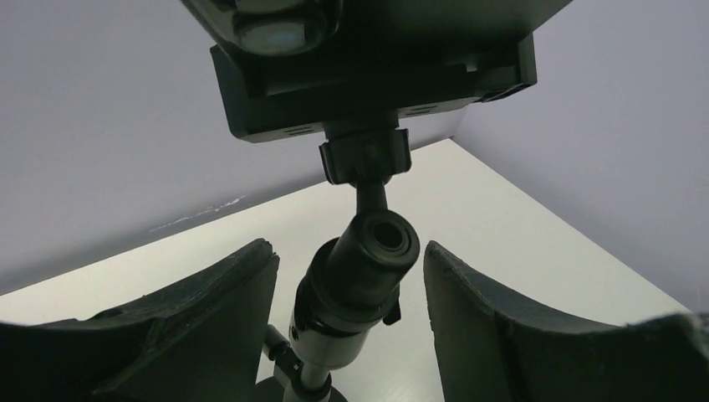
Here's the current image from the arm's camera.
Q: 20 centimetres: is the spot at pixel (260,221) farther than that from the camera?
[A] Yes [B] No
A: [A]
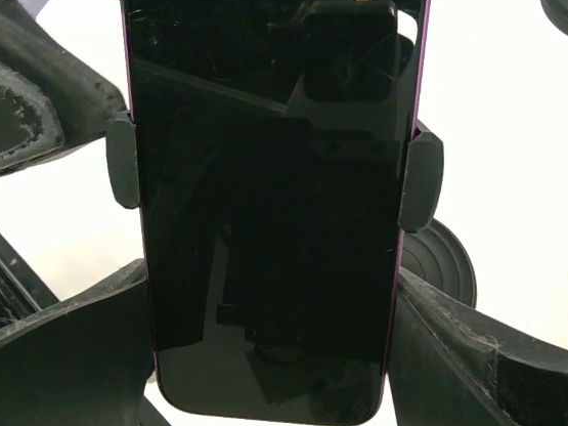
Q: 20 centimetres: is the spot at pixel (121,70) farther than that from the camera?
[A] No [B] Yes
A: [B]
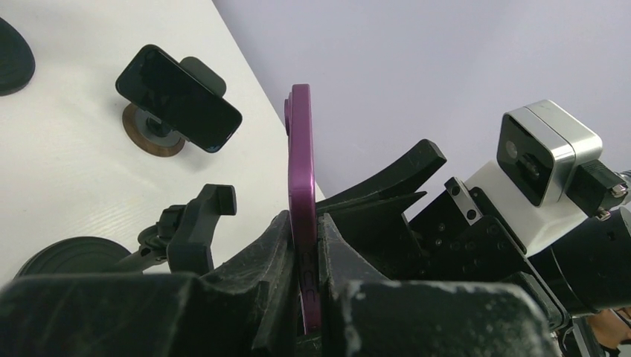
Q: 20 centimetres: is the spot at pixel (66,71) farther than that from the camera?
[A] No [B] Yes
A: [B]
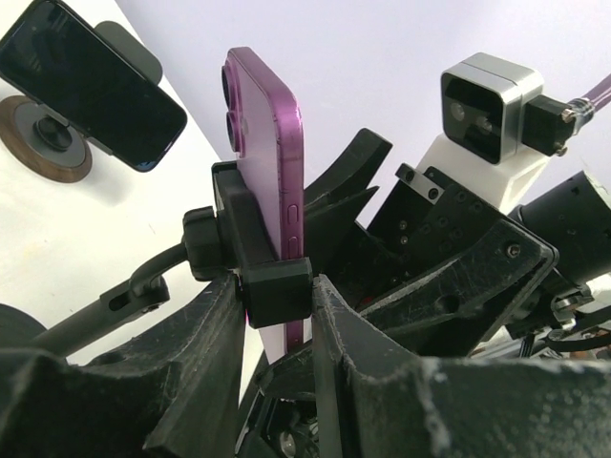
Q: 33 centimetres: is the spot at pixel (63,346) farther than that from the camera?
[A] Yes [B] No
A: [B]
